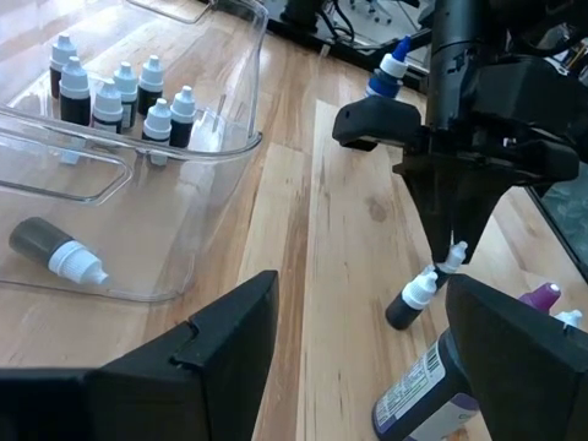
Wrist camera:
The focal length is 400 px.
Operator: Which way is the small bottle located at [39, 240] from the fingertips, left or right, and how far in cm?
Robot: 15 centimeters left
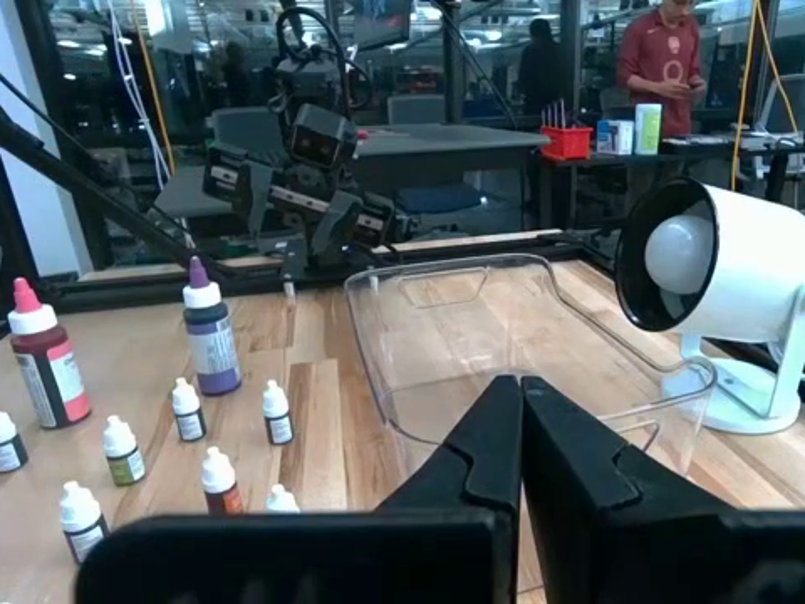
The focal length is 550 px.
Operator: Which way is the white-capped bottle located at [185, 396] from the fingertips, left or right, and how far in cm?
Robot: 22 centimeters left
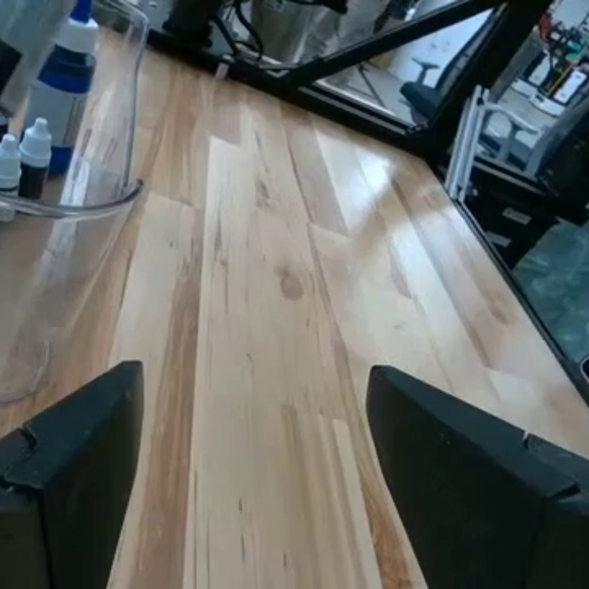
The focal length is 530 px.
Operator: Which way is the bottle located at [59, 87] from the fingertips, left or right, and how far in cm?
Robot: 10 centimeters left
